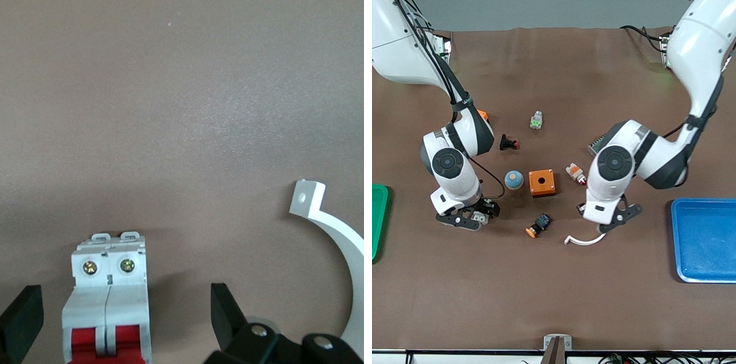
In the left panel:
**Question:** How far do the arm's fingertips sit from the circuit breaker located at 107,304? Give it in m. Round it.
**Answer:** Around 0.04 metres.

